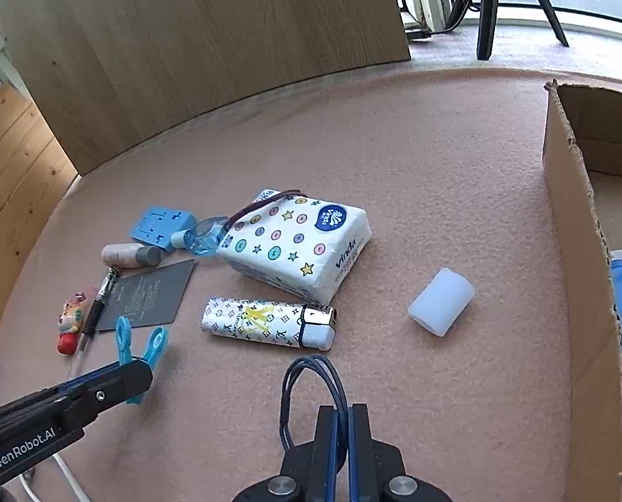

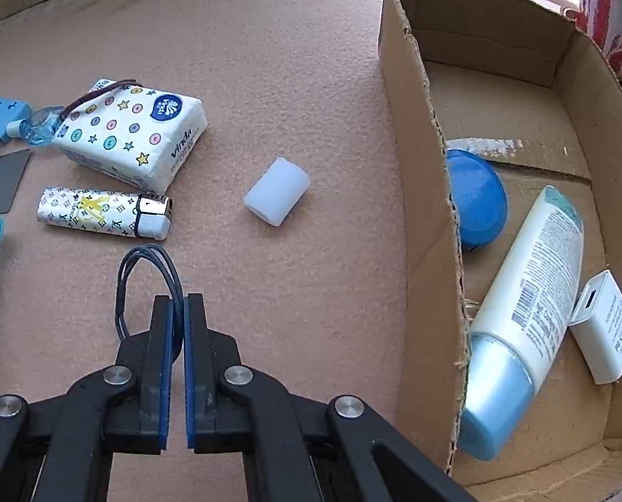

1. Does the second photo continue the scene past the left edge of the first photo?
No.
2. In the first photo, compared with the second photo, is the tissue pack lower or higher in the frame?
Lower.
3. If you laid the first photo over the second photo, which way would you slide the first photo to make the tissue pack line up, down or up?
Up.
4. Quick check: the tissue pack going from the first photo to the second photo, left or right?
Left.
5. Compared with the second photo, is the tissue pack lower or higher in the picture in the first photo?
Lower.
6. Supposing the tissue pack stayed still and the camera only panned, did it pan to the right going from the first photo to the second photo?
Yes.
